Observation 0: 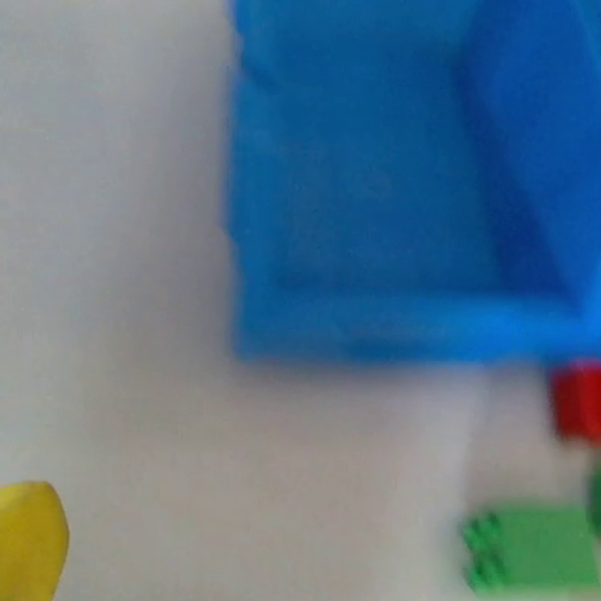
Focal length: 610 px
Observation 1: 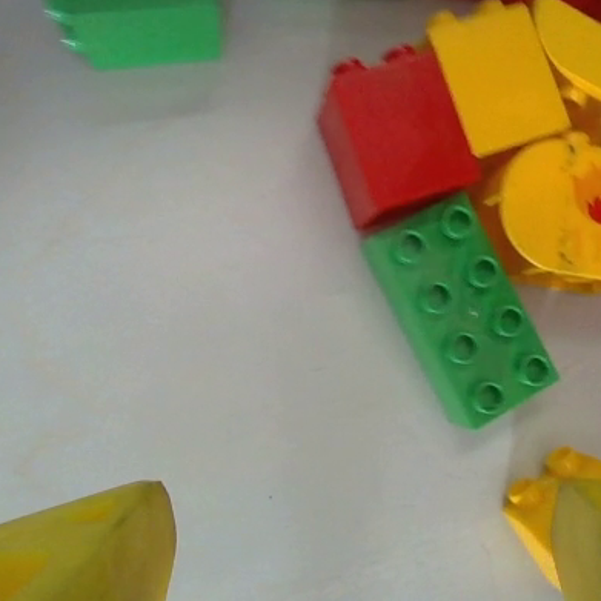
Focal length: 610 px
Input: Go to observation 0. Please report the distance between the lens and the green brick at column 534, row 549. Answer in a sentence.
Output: The depth is 222 millimetres.
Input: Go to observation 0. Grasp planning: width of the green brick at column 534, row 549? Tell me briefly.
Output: Around 30 millimetres across.
